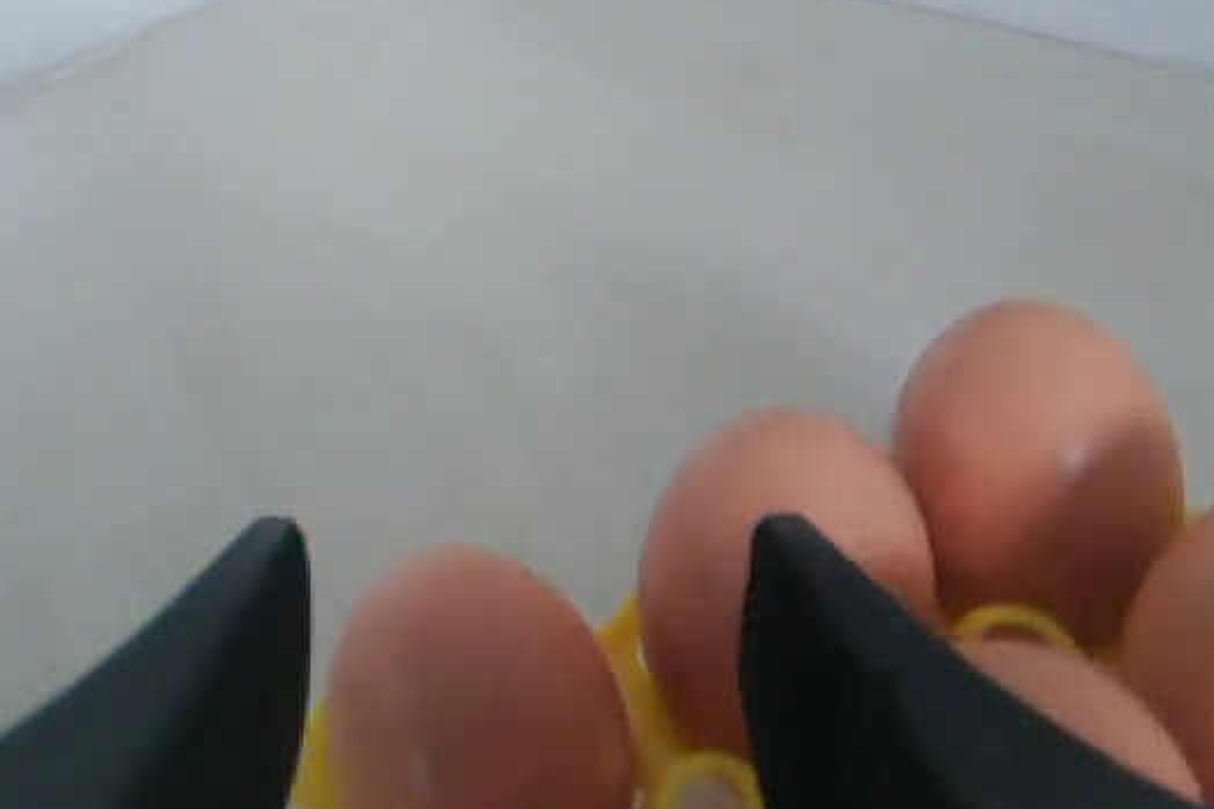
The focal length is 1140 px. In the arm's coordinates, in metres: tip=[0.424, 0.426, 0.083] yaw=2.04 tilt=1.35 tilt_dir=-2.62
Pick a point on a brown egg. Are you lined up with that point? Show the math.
Brown egg: at (1034, 441)
Going straight down, the gripper lands at: (596, 782)
Offset right in the picture ~ 0.067 m
Offset up in the picture ~ 0.043 m
Picture right, in the arm's axes = (cos(yaw), sin(yaw)) = (cos(2.04), sin(2.04)) = (-0.452, 0.892)
Picture up, in the arm's axes = (-sin(yaw), cos(yaw)) = (-0.892, -0.452)
Move = offset right * picture right + offset up * picture up = 0.067 * (-0.452, 0.892) + 0.043 * (-0.892, -0.452) = (-0.069, 0.040) m
Goal = tip + move = (0.424, 0.426) + (-0.069, 0.040) = (0.355, 0.466) m
Length of the move = sqrt((-0.069)**2 + 0.040**2) = 0.080 m
Lined up (within 0.02 m)? 0.080 >= 0.02, so no
